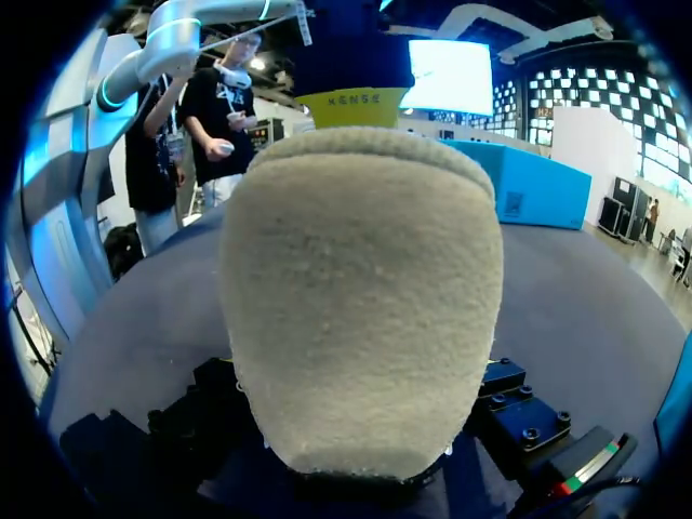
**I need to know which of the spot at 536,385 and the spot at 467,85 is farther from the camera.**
The spot at 467,85

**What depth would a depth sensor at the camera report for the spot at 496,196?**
337 mm

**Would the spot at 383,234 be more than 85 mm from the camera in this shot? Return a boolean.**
False

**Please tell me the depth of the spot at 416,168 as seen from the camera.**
41 mm

